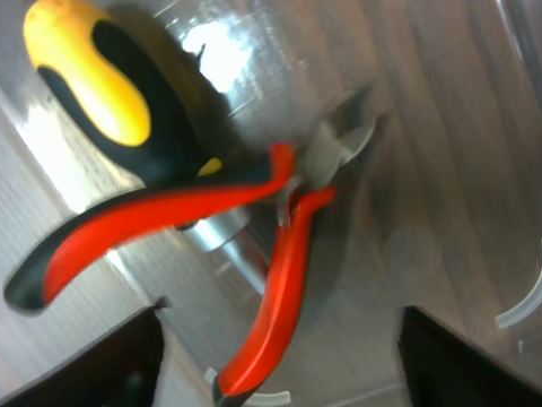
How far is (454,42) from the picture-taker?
0.111m

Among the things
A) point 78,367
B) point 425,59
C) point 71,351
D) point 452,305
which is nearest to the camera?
point 78,367

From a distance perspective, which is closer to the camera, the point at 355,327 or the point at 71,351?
the point at 355,327

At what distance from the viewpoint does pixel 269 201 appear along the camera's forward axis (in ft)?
0.427

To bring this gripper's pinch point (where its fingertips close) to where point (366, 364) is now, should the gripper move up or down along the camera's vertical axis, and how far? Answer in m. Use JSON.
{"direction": "down", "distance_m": 0.033}

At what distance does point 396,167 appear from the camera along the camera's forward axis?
12.5 cm

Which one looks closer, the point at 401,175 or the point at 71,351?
the point at 401,175

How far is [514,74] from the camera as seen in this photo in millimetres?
111

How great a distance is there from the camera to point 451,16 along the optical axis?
0.109m

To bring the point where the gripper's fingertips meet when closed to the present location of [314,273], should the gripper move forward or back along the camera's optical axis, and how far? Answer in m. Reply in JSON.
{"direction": "forward", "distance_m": 0.046}

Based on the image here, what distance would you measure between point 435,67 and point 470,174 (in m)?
0.038

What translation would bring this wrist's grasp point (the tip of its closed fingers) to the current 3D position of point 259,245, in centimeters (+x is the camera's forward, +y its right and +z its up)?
(4.3, -0.6, 1.9)

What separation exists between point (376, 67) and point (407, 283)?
0.259 ft

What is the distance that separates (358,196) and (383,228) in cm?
1.6

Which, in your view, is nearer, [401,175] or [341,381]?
[401,175]

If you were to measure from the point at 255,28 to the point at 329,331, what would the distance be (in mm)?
116

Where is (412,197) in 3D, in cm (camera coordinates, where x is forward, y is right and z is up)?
(12.7, 5.0, 0.2)

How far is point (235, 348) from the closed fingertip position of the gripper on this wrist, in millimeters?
69

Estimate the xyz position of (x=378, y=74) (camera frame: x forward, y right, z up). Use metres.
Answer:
(0.117, 0.035, 0.042)

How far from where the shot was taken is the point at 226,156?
0.130 m

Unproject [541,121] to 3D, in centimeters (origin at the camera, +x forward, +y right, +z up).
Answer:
(11.5, 8.7, 2.6)

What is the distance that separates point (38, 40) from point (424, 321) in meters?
0.123

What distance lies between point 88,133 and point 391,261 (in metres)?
0.110

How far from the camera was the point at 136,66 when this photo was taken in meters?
0.105

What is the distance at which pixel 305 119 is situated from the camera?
0.124 m

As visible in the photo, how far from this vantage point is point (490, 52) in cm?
11.1

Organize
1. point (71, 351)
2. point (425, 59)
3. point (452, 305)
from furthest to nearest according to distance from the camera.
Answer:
1. point (71, 351)
2. point (452, 305)
3. point (425, 59)
